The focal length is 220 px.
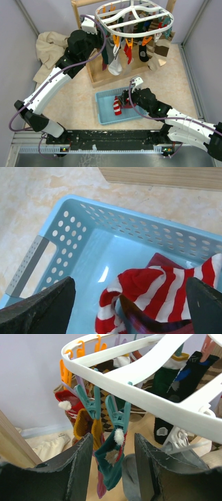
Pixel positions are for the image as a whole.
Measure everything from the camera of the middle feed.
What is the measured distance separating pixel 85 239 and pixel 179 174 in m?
0.171

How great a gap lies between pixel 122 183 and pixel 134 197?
36 millimetres

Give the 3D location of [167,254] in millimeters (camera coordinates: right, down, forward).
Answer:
(79, 6, 297)

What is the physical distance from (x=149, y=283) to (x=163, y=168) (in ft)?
0.556

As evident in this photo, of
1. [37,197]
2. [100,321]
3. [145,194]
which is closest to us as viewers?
[100,321]

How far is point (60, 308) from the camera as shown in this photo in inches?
4.87

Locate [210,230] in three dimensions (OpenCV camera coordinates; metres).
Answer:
(0.139, -0.028, 0.290)

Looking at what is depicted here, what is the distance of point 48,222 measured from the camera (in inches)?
11.36

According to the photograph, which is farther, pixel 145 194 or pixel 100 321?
pixel 145 194

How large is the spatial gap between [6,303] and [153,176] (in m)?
0.261

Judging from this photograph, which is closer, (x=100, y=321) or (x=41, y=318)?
(x=41, y=318)

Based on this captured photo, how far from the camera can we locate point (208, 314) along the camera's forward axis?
102 millimetres

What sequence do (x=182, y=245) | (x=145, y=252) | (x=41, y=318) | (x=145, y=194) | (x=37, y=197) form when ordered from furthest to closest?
(x=37, y=197) → (x=145, y=194) → (x=145, y=252) → (x=182, y=245) → (x=41, y=318)

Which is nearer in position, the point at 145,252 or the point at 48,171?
the point at 145,252

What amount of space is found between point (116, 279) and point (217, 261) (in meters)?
0.107

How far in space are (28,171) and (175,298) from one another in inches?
15.79

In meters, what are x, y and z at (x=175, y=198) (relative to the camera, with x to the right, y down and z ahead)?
(0.099, -0.080, 0.327)

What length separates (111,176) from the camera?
36.6 centimetres

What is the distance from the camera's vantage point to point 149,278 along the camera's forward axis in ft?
0.757

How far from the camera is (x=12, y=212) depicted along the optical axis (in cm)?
44.5

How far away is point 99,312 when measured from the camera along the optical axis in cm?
21.8

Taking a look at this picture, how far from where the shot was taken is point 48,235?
29.0cm

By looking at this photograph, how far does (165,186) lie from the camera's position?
13.33 inches
